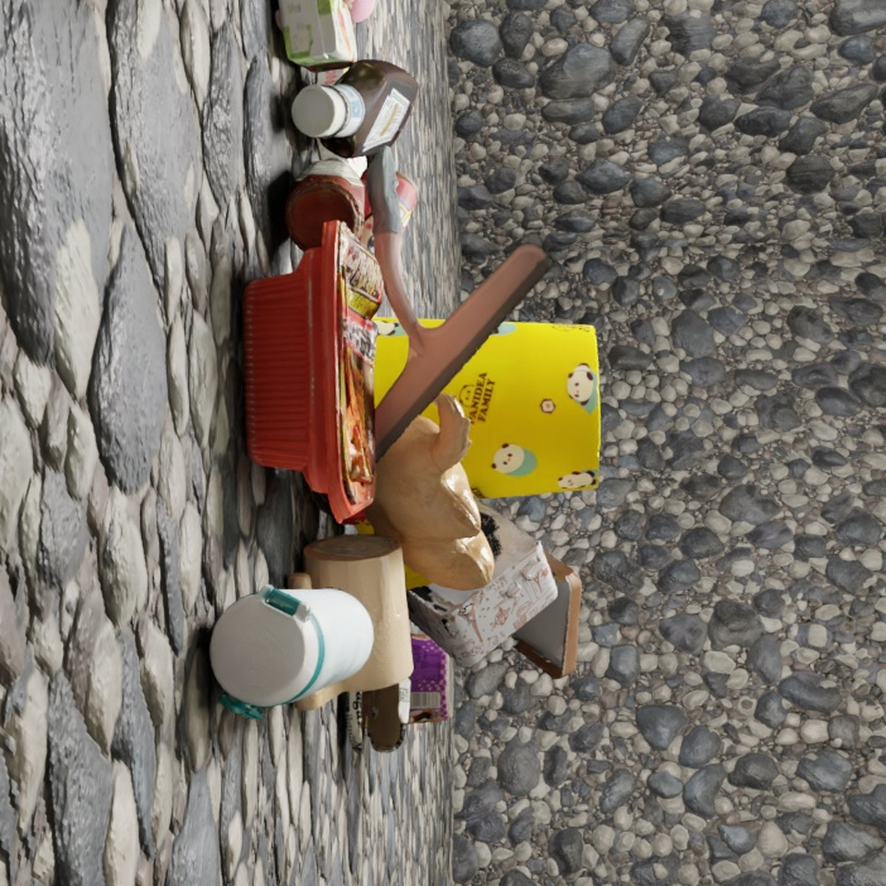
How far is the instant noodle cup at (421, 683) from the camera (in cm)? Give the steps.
Edges: (417, 629), (417, 722)
Real span across the line of sight ≈ 9.7 cm
Apparent span = 722 - 629 = 93 px
Focal length ≈ 1160 px
Distance = focal length * real span / apparent span = 1160 * 9.7 / 93 = 121.0 cm
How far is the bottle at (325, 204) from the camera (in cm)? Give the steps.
Edges: (318, 160), (318, 245)
Real span across the line of sight ≈ 6.7 cm
Apparent span = 245 - 160 = 85 px
Distance = focal length * real span / apparent span = 1160 * 6.7 / 85 = 91.4 cm
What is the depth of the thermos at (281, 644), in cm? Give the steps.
Edges: (209, 650), (372, 650)
Real span across the line of sight ≈ 10.0 cm
Apparent span = 372 - 209 = 163 px
Distance = focal length * real span / apparent span = 1160 * 10.0 / 163 = 71.2 cm
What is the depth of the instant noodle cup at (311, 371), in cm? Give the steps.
Edges: (345, 224), (334, 518)
Real span across the line of sight ≈ 19.5 cm
Apparent span = sqrt((345 - 334)^2 + (518 - 224)^2) = 294 px
Distance = focal length * real span / apparent span = 1160 * 19.5 / 294 = 76.9 cm
